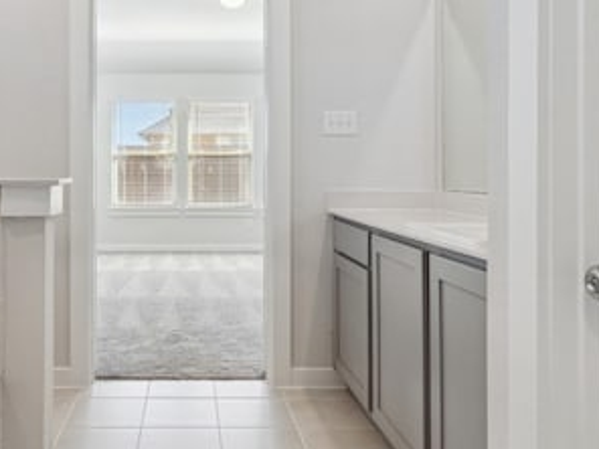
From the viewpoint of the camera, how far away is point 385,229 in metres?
2.47

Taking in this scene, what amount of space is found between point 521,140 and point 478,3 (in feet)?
6.14

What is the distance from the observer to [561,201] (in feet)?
4.08

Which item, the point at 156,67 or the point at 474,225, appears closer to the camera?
the point at 474,225

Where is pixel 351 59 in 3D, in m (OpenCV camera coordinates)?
(0.25, -0.85, 3.38)

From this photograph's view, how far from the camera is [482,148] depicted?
292 cm

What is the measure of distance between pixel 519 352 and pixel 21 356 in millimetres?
1250

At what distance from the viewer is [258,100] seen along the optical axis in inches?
340

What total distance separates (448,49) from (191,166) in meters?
5.73

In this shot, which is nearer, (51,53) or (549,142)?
(549,142)

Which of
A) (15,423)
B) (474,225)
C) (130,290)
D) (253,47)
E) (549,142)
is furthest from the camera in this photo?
(253,47)

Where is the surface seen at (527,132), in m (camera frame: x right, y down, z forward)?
(0.40, -0.17, 1.26)

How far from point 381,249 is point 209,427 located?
3.53 ft

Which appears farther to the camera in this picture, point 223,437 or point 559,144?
point 223,437

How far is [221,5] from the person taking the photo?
6.22m

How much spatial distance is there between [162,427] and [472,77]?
6.74ft

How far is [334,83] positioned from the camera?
338cm

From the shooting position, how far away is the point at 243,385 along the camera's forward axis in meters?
3.41

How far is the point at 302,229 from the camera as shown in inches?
133

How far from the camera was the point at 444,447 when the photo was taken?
6.67 feet

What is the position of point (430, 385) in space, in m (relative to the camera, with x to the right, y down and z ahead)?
(0.38, 0.48, 2.11)

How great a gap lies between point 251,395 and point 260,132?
19.0 ft

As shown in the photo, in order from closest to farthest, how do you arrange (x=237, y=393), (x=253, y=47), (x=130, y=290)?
(x=237, y=393), (x=130, y=290), (x=253, y=47)
